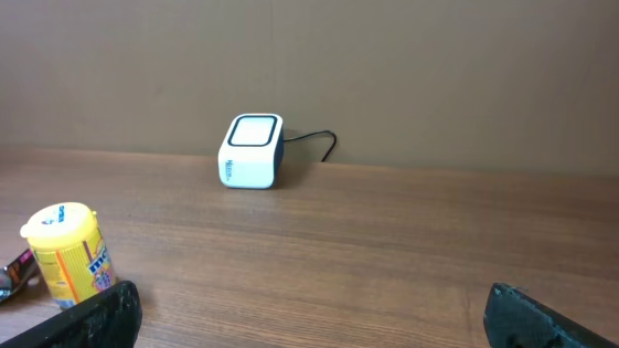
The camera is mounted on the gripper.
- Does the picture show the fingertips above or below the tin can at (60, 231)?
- The fingertips appear below the tin can at (60, 231) in the picture.
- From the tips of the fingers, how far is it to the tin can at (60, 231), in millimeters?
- Measured at the fingertips, my distance to the tin can at (60, 231) is 316 mm.
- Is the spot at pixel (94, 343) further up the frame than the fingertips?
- No.
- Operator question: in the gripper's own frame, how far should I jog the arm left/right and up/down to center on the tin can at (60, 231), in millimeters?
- To center the tin can at (60, 231) on the tool axis, the gripper moves 226 mm to the left and 111 mm down.
